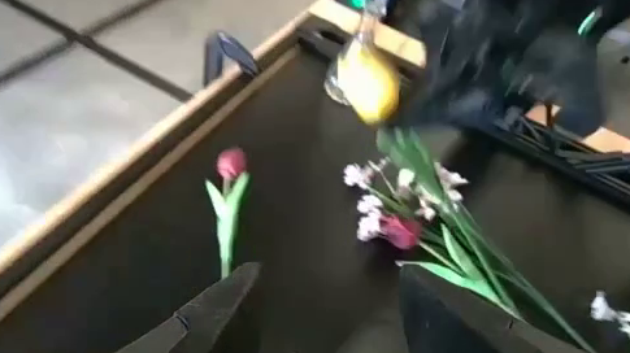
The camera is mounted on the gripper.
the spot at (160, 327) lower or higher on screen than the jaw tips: Lower.
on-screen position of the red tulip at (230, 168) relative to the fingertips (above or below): Above.
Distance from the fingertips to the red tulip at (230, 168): 41 cm.
